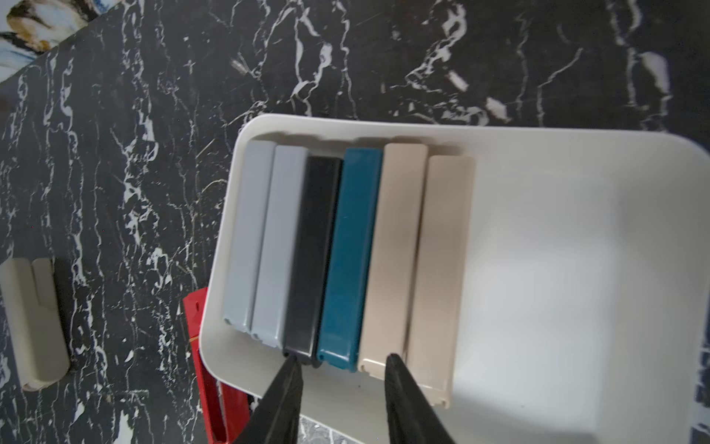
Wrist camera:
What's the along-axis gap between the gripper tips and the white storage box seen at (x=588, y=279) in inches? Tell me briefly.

Around 2.4in forward.

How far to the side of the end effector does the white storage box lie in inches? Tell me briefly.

Something like 5.8in right.

